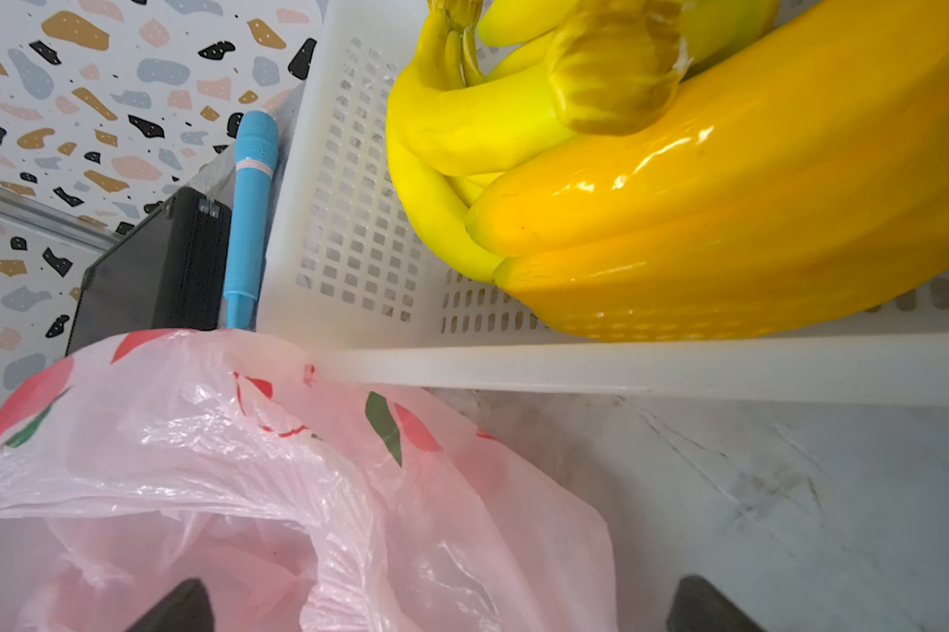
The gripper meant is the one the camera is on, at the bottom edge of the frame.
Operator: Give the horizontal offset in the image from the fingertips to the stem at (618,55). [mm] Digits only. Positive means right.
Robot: +43
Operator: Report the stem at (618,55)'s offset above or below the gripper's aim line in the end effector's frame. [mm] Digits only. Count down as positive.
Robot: -93
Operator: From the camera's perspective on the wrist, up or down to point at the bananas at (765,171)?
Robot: up
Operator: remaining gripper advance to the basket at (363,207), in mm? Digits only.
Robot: 230
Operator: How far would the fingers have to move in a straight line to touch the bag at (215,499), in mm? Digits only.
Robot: 117
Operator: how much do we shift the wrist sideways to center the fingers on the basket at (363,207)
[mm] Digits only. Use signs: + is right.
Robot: -52
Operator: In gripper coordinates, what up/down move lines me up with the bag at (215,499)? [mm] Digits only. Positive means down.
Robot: +42
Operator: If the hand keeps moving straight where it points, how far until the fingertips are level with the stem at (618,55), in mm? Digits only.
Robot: 74
